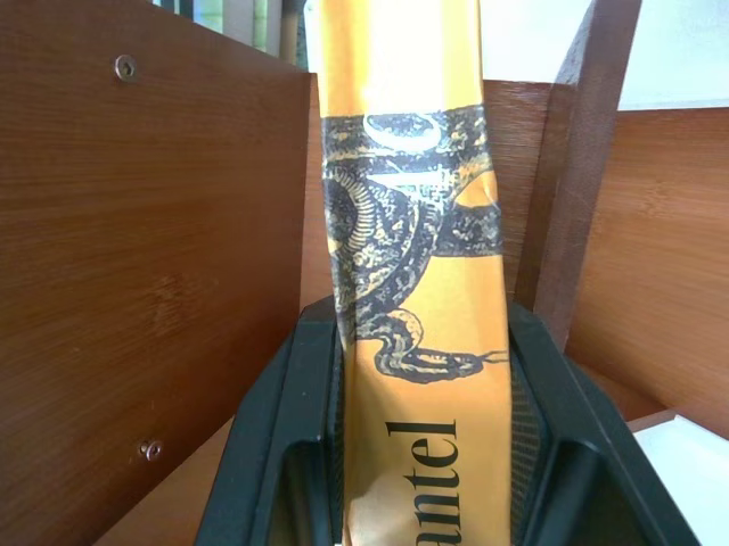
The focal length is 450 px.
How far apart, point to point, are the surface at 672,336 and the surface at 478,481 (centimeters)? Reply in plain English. That's roughly 26 cm.
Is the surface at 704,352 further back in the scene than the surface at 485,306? Yes
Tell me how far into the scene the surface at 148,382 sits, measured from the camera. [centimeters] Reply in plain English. 18 cm.
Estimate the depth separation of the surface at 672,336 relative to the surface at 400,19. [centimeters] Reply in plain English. It's 20 cm farther away.
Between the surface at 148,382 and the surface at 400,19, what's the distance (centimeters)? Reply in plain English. Around 17 cm.
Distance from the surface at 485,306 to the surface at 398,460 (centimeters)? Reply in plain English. Approximately 3 cm.
